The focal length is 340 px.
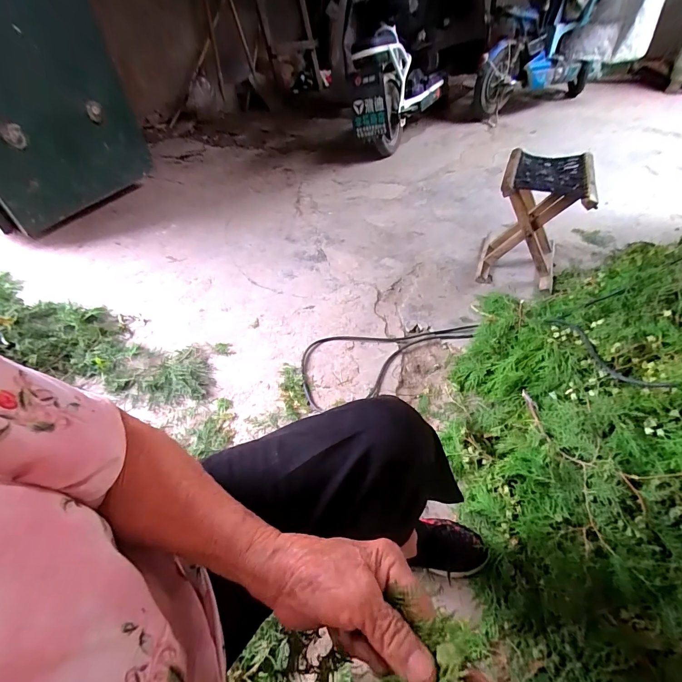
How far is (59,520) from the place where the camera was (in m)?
0.20

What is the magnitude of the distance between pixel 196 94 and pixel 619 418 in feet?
8.84

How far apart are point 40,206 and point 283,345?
1137mm

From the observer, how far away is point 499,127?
2.38 meters

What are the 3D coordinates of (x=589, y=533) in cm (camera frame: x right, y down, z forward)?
(41.9, 32.5, 58.2)

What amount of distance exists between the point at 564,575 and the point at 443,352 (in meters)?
0.57

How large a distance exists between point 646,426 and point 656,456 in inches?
2.12

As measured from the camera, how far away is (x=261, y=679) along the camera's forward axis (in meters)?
0.54

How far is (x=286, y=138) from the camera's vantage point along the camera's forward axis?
240.8 centimetres

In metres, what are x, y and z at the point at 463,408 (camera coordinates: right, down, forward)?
(0.315, 0.173, 0.885)

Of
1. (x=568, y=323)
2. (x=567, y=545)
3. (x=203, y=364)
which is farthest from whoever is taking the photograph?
(x=203, y=364)

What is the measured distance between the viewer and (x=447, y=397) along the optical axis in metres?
0.91

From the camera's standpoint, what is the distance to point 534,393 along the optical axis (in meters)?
0.80

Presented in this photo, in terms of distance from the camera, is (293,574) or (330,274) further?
(330,274)

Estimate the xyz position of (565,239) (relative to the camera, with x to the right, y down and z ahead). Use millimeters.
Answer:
(845, -383, 1295)

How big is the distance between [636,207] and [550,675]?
66.81 inches

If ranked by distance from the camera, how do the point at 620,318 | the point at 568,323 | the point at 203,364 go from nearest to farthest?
1. the point at 620,318
2. the point at 568,323
3. the point at 203,364

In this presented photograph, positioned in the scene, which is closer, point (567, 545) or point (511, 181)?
point (567, 545)

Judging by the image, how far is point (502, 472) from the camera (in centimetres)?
67.7

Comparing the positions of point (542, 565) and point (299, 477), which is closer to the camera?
point (299, 477)

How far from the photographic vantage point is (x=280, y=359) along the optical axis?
101.4cm

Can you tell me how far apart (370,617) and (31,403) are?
242mm

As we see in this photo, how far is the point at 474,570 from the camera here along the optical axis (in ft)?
2.03
